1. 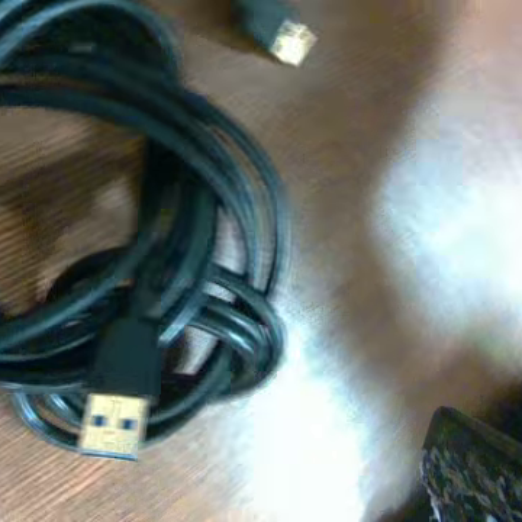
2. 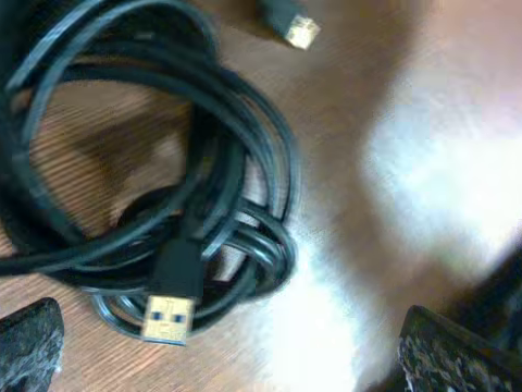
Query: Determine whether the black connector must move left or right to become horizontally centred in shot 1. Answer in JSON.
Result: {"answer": "right"}
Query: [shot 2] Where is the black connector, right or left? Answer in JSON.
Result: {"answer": "left"}
